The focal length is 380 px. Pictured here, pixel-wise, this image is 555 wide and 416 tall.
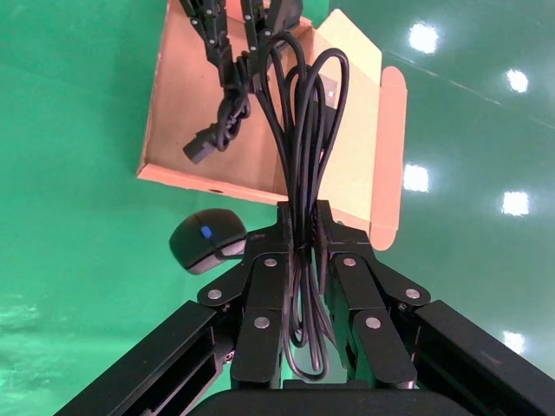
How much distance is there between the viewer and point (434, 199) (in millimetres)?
658

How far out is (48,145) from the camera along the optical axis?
36.8 cm

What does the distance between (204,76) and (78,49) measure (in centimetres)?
13.2

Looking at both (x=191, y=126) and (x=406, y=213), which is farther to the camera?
(x=406, y=213)

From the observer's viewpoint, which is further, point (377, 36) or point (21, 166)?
point (377, 36)

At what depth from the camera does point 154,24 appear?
43.3cm

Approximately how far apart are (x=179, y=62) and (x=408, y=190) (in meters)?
0.402

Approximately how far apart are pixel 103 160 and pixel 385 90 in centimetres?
43.6

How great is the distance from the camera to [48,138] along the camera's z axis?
0.369m

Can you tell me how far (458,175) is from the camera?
698 mm

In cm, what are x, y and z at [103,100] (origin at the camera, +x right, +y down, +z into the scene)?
(-18.2, -11.2, 39.8)

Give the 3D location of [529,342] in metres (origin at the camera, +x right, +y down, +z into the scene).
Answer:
(0.507, 0.272, 0.746)

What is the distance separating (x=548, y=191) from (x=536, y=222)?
9.8 centimetres

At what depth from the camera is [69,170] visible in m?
0.374

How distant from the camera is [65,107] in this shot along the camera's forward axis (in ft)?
1.245

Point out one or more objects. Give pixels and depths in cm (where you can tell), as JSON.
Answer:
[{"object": "box", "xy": [181, 113], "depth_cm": 43.1}, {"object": "mouse", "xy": [205, 240]}]

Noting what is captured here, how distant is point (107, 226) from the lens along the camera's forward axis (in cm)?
38.5
